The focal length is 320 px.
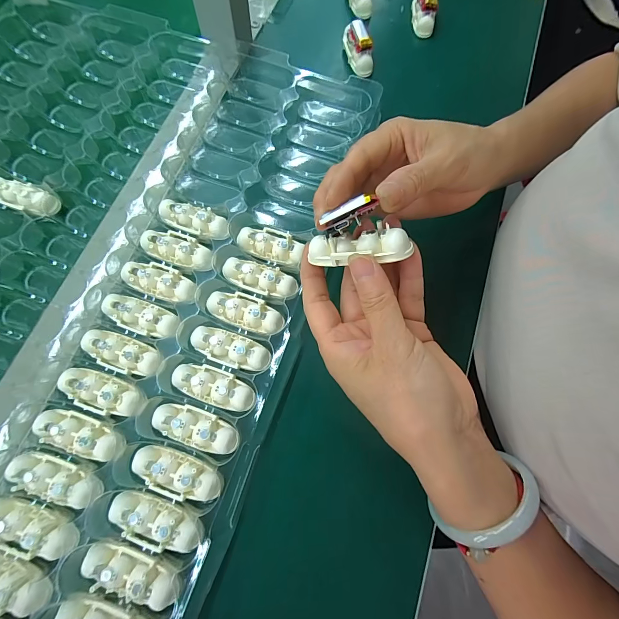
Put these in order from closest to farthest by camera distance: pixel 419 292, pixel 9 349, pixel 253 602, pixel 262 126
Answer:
pixel 419 292
pixel 253 602
pixel 9 349
pixel 262 126

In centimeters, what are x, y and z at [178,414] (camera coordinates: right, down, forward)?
(-9.4, 7.6, 23.5)

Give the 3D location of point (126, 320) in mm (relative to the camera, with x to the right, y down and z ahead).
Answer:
(-143, 9, 254)

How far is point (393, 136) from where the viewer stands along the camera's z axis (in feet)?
0.668

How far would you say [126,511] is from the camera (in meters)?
0.213

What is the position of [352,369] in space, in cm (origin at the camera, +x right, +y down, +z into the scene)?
(2.4, 3.4, 18.1)

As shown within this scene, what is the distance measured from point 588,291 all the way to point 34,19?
1.850 feet

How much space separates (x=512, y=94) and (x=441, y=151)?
33.3 cm

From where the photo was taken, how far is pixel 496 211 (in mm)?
277

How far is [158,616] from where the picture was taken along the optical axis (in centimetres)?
19.8

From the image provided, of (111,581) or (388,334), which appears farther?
(111,581)

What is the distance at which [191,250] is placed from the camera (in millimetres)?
267

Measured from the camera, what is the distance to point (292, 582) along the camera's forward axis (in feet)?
0.758

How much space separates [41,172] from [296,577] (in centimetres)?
42.3

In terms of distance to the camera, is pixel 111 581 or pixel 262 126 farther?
pixel 262 126

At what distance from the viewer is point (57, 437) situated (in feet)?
0.733

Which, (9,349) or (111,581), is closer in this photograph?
(111,581)

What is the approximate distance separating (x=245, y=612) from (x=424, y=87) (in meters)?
0.552

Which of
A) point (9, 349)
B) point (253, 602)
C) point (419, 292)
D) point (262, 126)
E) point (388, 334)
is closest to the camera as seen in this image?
point (388, 334)

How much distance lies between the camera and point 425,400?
16.2 cm

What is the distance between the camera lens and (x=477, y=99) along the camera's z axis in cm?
41.6

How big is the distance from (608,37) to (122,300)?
2.798 feet

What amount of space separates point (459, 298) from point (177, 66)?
37.2 centimetres
